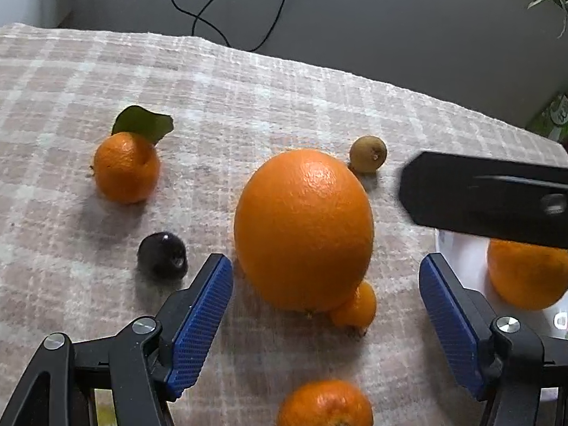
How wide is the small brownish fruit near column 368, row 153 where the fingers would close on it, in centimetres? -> 2.7 cm
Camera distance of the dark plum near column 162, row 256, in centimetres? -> 13.5 cm
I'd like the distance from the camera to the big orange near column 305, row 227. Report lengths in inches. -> 4.9 in
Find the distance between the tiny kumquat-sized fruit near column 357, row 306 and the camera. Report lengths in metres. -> 0.153 m
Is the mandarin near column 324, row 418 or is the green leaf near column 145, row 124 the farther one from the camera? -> The green leaf
